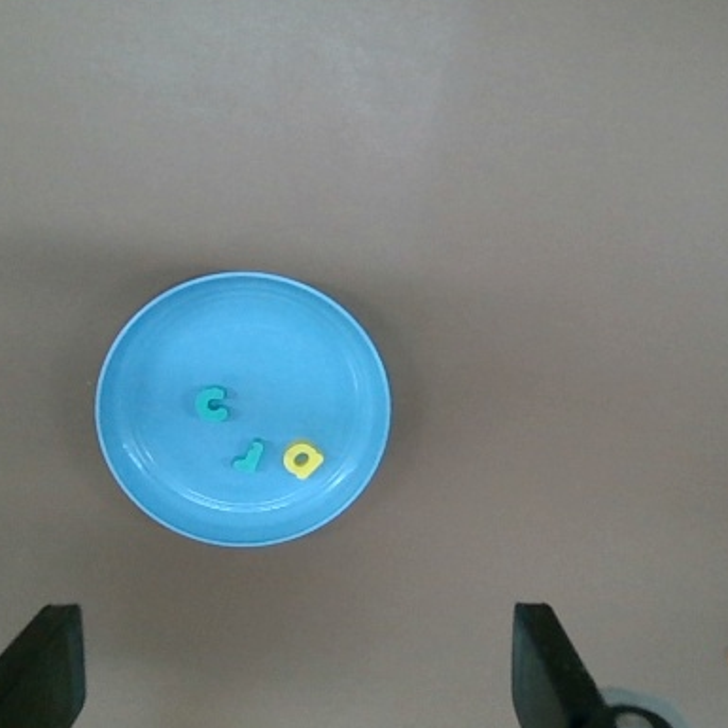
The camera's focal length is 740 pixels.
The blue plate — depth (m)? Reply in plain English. The range from the camera to the blue plate is 0.506m.
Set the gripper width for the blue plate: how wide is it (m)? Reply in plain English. The breadth of the blue plate is about 0.198m.
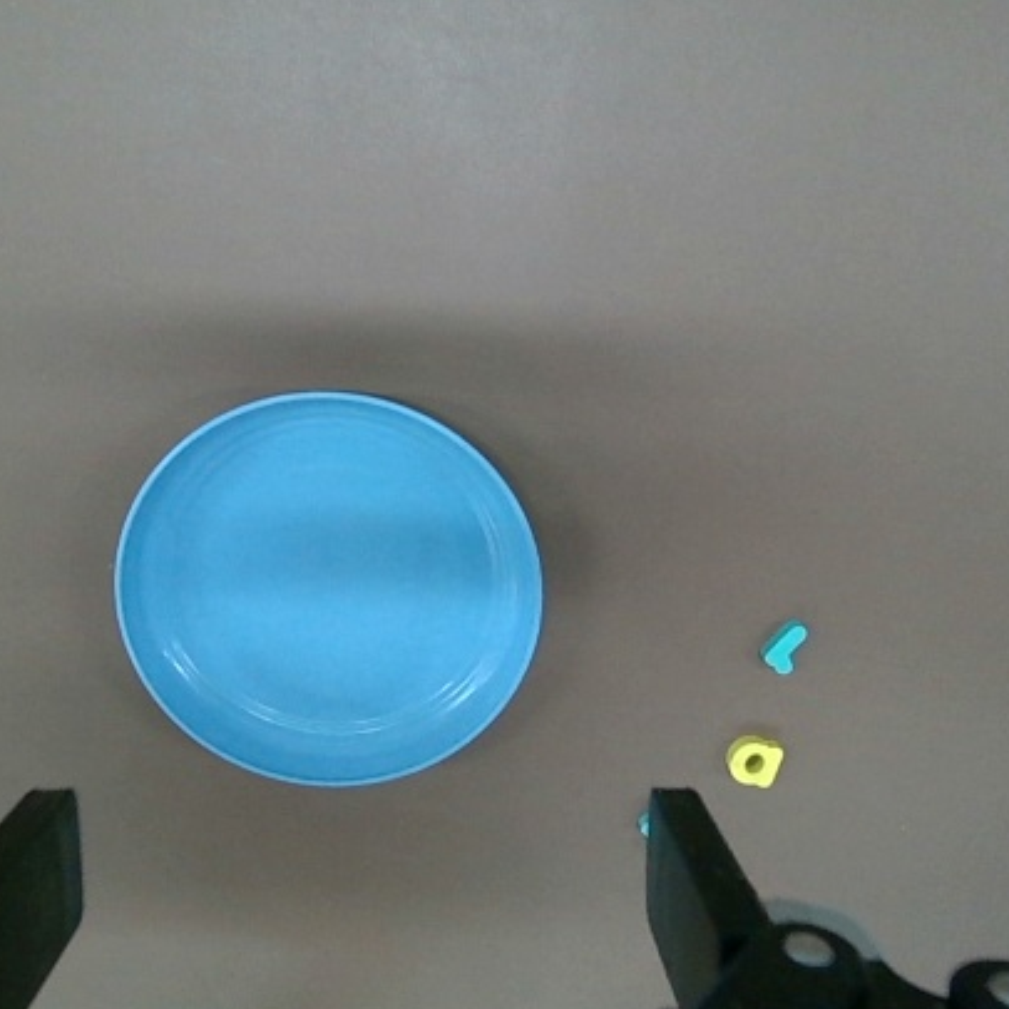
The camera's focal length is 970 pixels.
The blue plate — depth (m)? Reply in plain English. The range from the camera to the blue plate is 0.467m.
